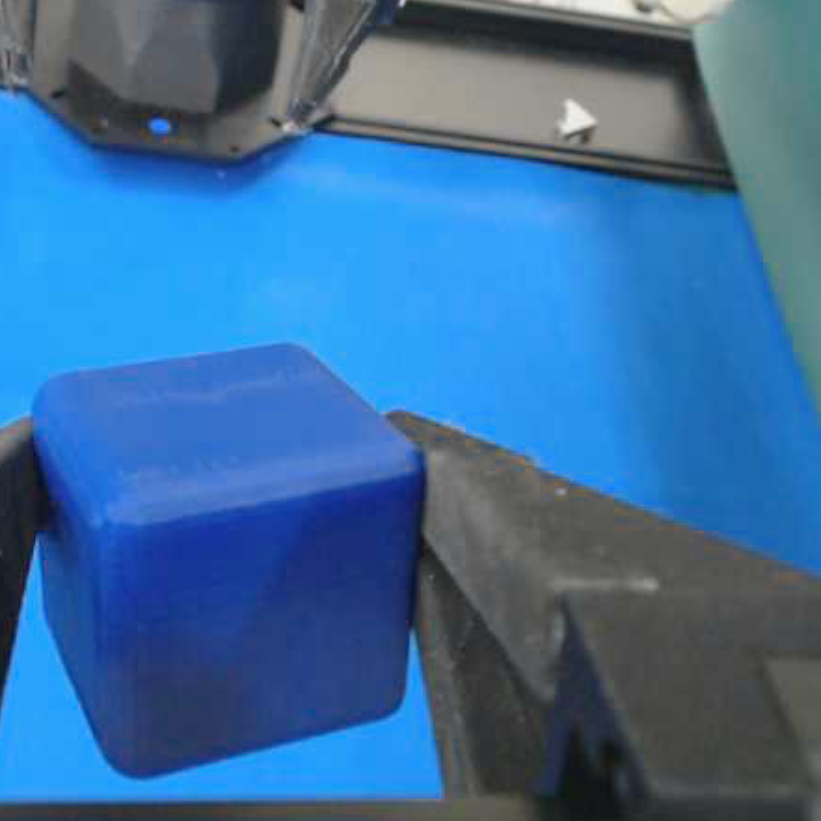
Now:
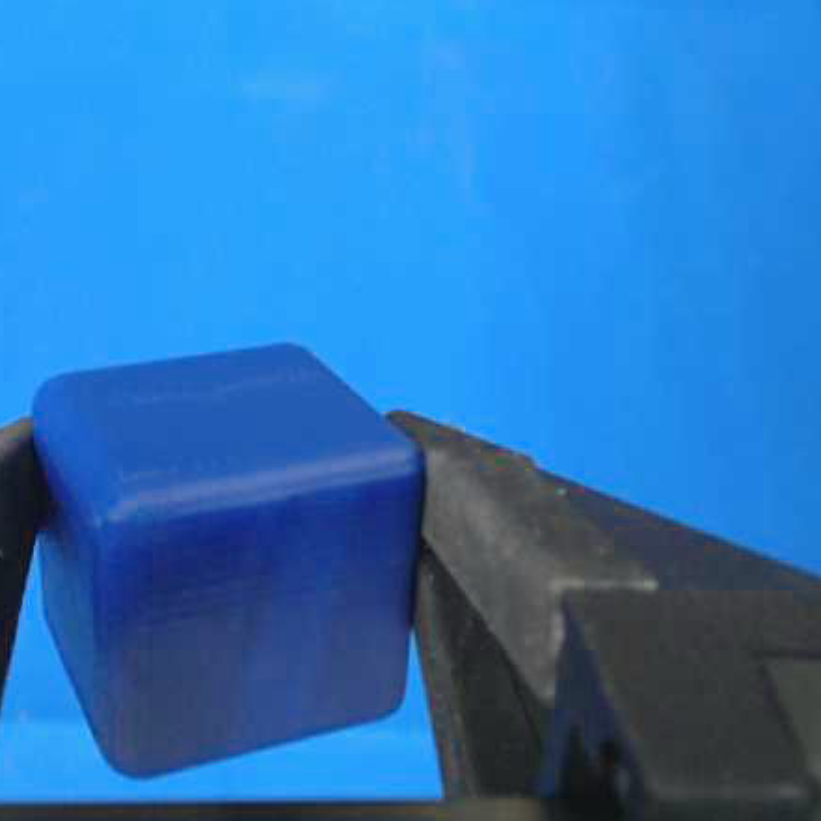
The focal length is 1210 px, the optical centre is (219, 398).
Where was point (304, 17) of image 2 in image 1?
hidden
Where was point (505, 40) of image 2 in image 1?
hidden
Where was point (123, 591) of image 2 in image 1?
moved
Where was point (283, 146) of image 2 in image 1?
hidden
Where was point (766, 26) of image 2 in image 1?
hidden
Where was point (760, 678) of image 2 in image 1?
on the gripper
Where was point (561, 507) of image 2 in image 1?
on the gripper
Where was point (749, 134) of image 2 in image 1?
hidden
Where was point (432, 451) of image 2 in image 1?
on the gripper
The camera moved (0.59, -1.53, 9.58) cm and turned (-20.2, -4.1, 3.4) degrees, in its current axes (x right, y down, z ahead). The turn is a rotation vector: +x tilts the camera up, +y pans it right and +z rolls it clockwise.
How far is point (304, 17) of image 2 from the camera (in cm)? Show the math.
Match in image 1: hidden, so can't triangulate
Depth ≈ 42.9 cm
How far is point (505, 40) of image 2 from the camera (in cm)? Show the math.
Match in image 1: hidden, so can't triangulate
Depth ≈ 43.1 cm
